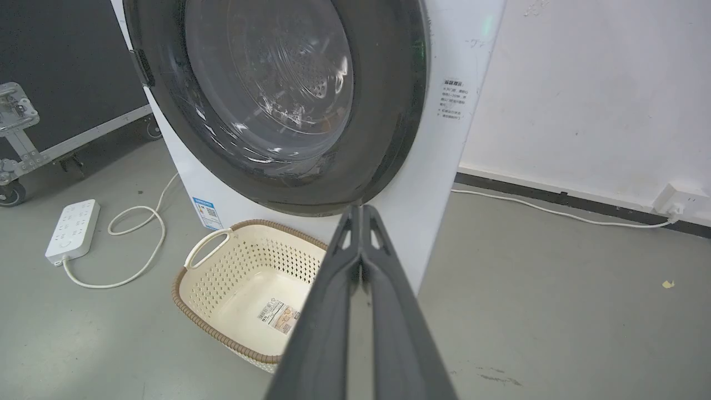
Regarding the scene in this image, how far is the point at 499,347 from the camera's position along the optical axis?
563 millimetres

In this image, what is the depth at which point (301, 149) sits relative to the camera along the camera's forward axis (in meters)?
0.499

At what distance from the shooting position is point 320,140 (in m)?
0.470

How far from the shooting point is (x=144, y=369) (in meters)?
0.517

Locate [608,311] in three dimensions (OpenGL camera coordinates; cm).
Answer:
(60.9, -27.3, -61.4)

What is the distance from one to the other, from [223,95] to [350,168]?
0.293 meters

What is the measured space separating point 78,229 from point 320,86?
87.4 centimetres

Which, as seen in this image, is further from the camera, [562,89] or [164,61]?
[562,89]

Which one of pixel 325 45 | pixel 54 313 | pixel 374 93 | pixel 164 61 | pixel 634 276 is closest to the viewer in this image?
pixel 374 93

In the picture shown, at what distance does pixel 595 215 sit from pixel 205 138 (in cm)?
114.0

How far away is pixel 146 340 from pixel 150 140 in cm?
104.5

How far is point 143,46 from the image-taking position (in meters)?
0.433

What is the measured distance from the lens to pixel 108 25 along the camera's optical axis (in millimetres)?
922

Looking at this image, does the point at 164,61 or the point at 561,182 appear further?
the point at 561,182

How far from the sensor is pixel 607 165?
786mm

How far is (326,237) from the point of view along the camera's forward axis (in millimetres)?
589

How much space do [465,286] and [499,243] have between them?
0.201 m

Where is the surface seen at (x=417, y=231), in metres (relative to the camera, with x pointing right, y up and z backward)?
(0.116, -0.062, -0.487)

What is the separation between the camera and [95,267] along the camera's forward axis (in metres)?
0.705

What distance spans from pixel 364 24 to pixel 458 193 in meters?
0.778

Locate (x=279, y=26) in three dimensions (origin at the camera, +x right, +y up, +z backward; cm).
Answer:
(-10.8, 25.3, -39.8)

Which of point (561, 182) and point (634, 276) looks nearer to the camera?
point (634, 276)

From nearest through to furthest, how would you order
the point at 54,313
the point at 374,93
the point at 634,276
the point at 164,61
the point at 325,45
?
the point at 374,93
the point at 325,45
the point at 164,61
the point at 54,313
the point at 634,276
